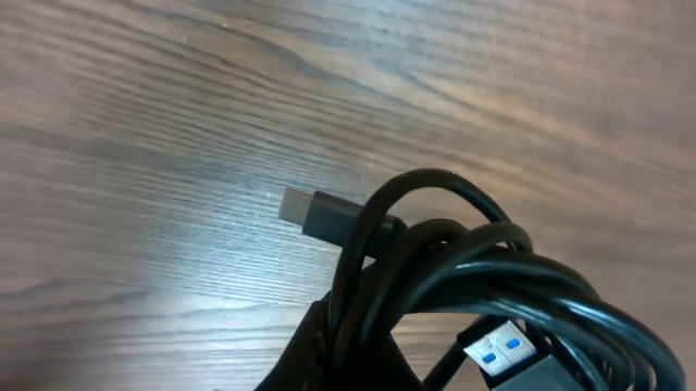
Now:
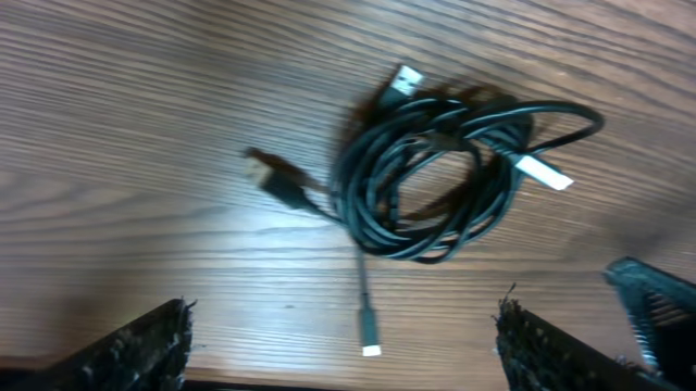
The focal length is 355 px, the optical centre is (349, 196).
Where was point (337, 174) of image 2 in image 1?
hidden
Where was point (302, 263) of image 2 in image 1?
[230, 344]
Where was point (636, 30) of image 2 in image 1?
[518, 128]
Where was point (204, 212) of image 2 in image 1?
[124, 297]
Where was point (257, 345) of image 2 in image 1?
out of view
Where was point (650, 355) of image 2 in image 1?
out of view
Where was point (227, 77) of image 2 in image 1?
[145, 170]
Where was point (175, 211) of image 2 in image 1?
[92, 296]
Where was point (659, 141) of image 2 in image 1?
[557, 218]
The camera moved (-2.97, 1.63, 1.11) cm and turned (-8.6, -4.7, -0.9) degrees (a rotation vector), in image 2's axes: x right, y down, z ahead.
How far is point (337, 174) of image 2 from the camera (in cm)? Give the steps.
In image 1: hidden, so can't triangulate
Depth ~ 20.4 cm
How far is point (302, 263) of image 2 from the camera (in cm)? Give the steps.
In image 1: (230, 344)
Lens distortion: small
Without the rotation = (230, 344) rotated by (8.6, 4.7, 0.9) degrees = (265, 281)
Shift in x = 265 - 302 = -37 px
Pixels from centre = 265 - 349 = -84 px
Depth = (focal length * move right - pixels from centre * move ahead) / shift = (355 * (-2.97) - (-84) * 1.11) / (-37) = (-1054.35 - (-93.24)) / (-37) = -961.11 / (-37) = 26.0 cm
